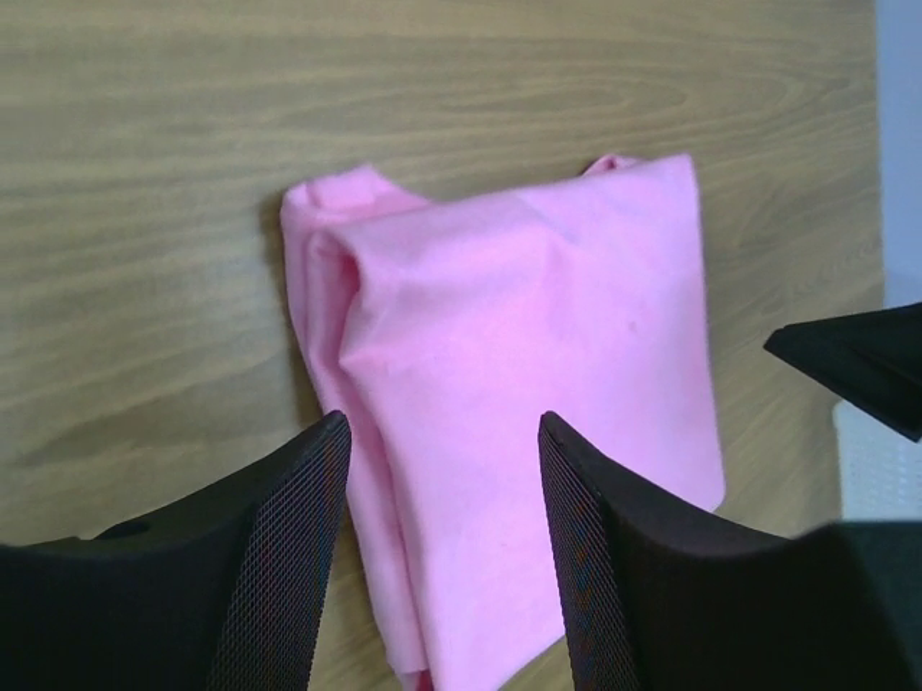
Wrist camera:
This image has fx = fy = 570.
<question>Give the lateral move that would center the gripper on the pink t-shirt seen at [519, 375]. [cm] Roughly is fine. Use signs: + is right.</question>
<answer>+3</answer>
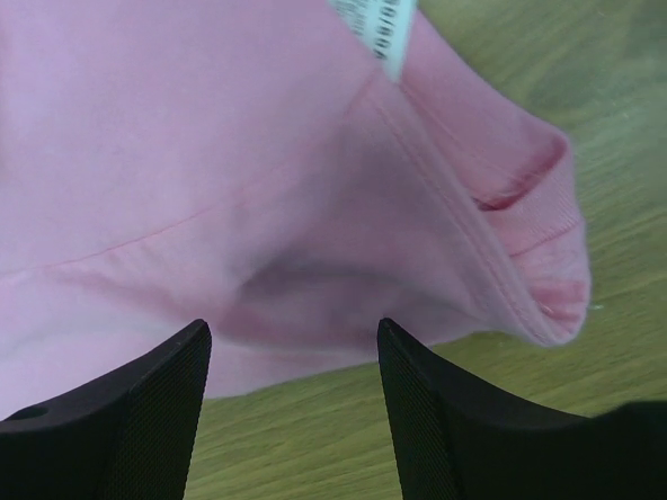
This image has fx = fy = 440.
<question>Give the lateral move that would center the gripper on the ribbed collar seen at [548, 216]. [cm] Roughly is fine. Count right as positive.</question>
<answer>+7</answer>
